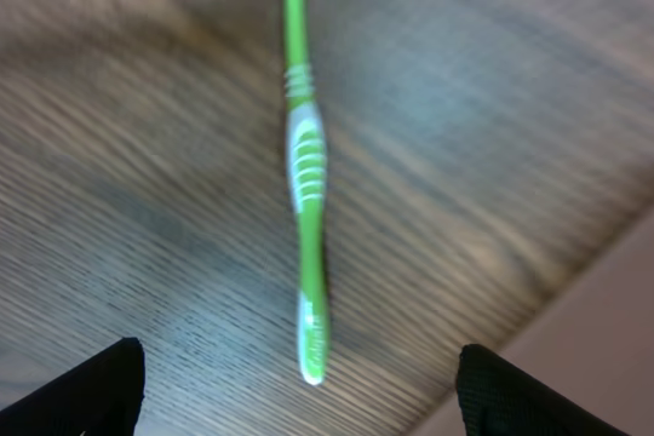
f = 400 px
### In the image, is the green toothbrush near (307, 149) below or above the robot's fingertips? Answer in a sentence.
In the image, the green toothbrush near (307, 149) is above the robot's fingertips.

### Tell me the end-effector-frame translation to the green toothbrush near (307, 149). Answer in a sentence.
Relative to the jaws and in their own frame, the green toothbrush near (307, 149) is 0.002 metres right, 0.033 metres up and 0.065 metres forward.

